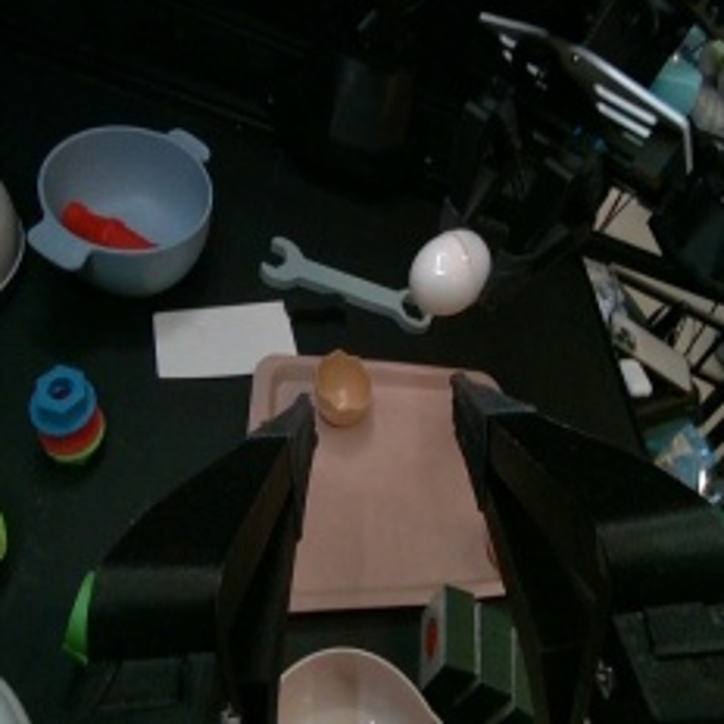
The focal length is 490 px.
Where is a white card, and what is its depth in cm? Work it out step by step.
Position in the image: (226, 341)
Endpoints: (157, 347), (291, 335)
Size in the image = √((291 − 157)² + (347 − 335)²) = 135 px
True size ≈ 10.0 cm
Distance from the camera = focal length × true size / size in the image = 490 × 10.0 / 135 = 36.3 cm
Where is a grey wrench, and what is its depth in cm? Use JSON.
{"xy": [319, 273], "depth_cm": 44.2}
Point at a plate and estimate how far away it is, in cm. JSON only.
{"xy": [366, 507], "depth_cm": 33.9}
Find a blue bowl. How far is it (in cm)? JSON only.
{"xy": [123, 195], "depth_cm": 39.8}
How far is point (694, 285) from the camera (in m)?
0.663
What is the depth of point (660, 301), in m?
0.910
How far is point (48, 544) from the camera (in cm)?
26.8
